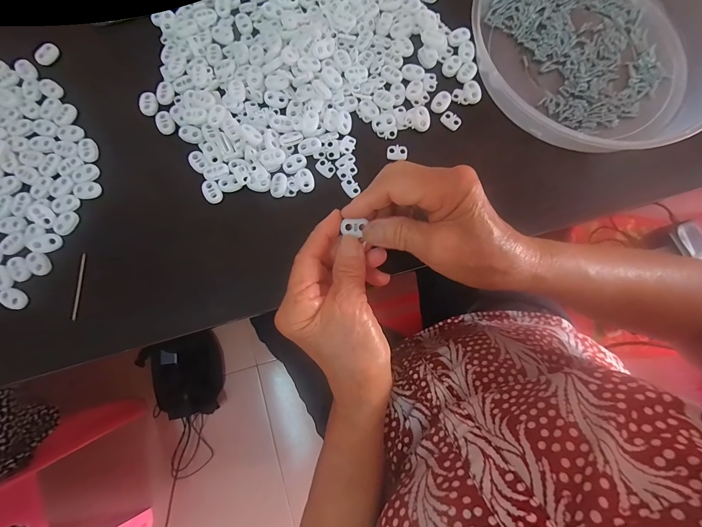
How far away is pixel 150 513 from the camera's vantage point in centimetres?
95.4

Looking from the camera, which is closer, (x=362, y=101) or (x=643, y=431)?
(x=643, y=431)

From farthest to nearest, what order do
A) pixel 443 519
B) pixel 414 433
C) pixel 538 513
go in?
pixel 414 433
pixel 443 519
pixel 538 513

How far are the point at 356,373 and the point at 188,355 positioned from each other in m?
0.92

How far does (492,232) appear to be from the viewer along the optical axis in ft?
0.62

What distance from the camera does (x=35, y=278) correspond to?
10.93 inches

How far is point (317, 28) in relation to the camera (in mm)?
309

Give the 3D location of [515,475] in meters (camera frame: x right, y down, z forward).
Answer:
(0.100, 0.129, 0.192)

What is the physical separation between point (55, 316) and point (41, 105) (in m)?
0.20

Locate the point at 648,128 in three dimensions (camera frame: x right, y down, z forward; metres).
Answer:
(0.282, -0.128, 0.300)

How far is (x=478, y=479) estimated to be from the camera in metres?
0.20

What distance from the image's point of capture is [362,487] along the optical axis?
22.9 cm

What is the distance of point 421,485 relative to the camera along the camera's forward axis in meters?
0.23

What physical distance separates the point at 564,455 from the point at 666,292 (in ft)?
0.45

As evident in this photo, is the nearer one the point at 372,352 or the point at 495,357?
the point at 372,352

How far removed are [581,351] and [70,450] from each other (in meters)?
1.08

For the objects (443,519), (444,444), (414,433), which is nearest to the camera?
(443,519)

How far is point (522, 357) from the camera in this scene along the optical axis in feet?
0.96

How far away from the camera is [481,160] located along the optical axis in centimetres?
30.8

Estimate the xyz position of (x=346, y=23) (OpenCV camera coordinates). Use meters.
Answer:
(-0.005, -0.236, 0.311)

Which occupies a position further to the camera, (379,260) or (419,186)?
(379,260)

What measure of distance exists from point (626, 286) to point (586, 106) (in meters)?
0.19

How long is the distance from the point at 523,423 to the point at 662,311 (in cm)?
13.0
